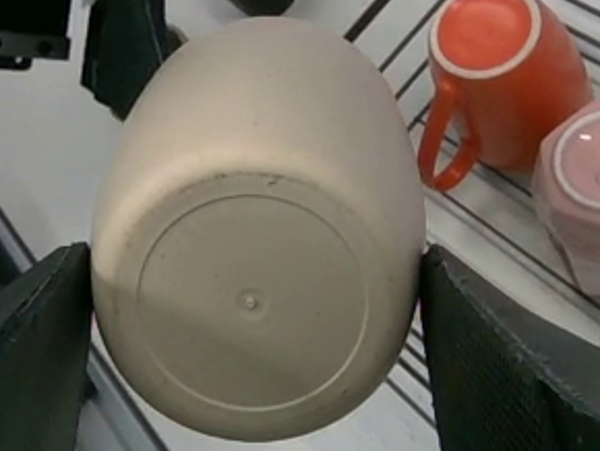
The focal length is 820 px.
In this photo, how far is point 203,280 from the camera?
12.9 cm

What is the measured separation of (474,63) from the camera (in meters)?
0.409

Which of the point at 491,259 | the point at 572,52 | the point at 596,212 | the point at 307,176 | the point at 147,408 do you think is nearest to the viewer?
the point at 307,176

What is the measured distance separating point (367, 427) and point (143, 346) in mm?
391

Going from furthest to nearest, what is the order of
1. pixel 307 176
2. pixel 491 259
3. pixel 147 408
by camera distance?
pixel 147 408 > pixel 491 259 > pixel 307 176

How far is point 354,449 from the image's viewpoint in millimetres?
504

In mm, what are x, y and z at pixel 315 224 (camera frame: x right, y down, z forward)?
(2, 0, 127)

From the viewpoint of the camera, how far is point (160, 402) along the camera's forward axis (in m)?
0.137

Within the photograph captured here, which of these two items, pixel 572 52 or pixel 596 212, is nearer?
pixel 596 212

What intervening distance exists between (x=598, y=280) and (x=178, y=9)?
427 millimetres

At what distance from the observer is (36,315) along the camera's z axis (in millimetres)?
110

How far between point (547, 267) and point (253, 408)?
38.3 centimetres

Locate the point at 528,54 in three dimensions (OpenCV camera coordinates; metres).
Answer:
(0.113, -0.084, 0.400)

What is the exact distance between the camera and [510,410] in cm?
9.7

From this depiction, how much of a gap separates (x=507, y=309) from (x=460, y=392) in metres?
0.016

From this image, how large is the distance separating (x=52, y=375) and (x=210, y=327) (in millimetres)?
25

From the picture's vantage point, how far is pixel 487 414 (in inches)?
4.24

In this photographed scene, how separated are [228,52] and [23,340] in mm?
70

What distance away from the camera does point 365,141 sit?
13.8 centimetres

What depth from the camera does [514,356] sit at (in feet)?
0.312

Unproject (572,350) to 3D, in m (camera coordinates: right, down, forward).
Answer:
(0.031, 0.014, 0.097)

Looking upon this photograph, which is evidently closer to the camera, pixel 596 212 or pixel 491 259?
pixel 596 212

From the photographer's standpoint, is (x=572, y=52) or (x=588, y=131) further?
(x=572, y=52)
